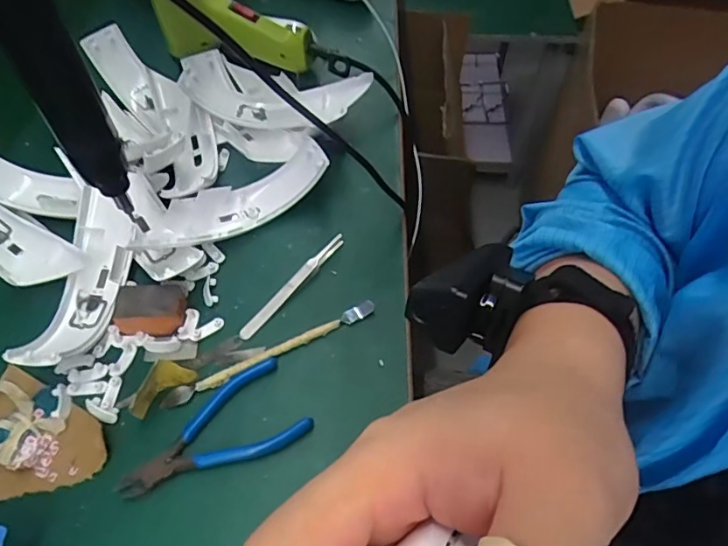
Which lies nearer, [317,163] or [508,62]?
[317,163]

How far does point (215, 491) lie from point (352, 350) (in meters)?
0.13

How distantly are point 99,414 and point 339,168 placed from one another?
259mm

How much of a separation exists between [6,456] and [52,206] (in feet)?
0.69

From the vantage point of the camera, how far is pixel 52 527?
32.7cm

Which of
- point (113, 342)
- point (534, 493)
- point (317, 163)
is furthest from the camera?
point (317, 163)

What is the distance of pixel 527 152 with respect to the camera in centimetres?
96.4

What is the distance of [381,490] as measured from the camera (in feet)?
0.47

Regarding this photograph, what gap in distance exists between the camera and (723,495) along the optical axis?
225 mm

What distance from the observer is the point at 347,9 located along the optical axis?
0.55 meters

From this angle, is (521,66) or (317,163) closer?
(317,163)

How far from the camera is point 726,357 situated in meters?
0.21

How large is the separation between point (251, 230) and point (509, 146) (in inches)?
26.18

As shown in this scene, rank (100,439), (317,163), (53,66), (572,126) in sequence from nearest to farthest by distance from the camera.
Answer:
(53,66)
(100,439)
(317,163)
(572,126)

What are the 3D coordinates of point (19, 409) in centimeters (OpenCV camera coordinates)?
(-23.2, 9.2, 35.7)

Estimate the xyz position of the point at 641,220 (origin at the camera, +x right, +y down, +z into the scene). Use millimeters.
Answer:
(156, -30, 298)

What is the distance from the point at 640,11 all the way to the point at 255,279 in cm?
59.8

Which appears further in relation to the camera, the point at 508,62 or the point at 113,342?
the point at 508,62

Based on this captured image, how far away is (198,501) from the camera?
13.31 inches

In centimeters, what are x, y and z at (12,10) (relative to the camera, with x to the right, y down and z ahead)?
(-16.9, -12.7, 25.5)

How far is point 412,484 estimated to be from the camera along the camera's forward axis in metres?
0.15

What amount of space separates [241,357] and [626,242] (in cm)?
26.7

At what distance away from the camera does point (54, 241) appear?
16.90 inches
